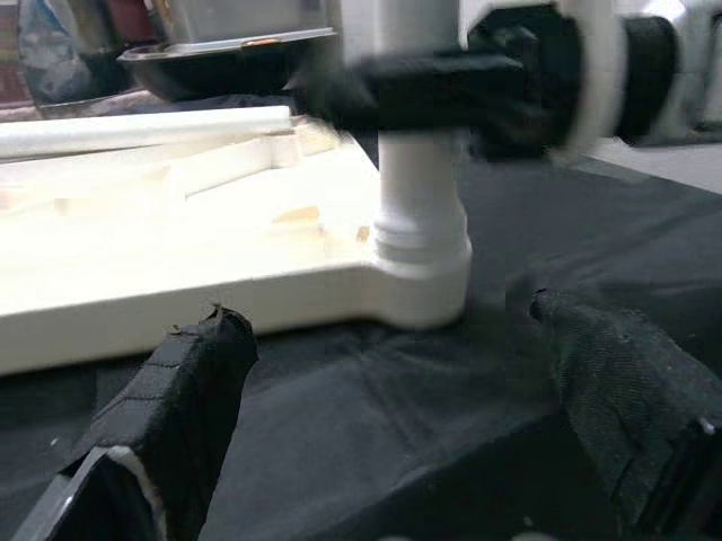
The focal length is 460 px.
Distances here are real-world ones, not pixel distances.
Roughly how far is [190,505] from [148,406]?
1.8cm

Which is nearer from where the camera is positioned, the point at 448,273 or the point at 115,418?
the point at 115,418

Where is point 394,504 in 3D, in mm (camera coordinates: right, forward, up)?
(9, 154, -77)

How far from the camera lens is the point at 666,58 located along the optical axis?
167mm

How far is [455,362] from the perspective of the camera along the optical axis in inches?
8.22

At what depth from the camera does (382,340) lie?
22.6 centimetres

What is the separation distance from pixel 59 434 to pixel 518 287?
229mm

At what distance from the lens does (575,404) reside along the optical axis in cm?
8.7

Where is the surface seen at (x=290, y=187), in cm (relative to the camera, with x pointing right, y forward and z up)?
(-6.6, 40.1, 7.4)

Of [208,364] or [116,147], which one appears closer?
[208,364]

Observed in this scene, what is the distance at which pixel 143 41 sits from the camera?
1089 millimetres

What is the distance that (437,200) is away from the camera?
21.8 cm

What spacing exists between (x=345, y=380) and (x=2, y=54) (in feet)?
3.76

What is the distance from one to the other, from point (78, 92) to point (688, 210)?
1.16 metres

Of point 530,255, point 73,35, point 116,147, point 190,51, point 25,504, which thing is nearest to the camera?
point 25,504

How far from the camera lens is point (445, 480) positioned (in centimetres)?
16.1

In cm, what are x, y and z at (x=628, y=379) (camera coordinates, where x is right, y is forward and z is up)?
(4.1, 7.2, -1.7)

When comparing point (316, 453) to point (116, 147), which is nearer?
point (316, 453)

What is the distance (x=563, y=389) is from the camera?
9.2 cm

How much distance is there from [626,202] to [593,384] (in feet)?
1.03

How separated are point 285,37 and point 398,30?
72.5 cm

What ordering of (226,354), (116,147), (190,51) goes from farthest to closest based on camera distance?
(190,51), (116,147), (226,354)

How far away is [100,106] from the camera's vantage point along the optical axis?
1.04 m
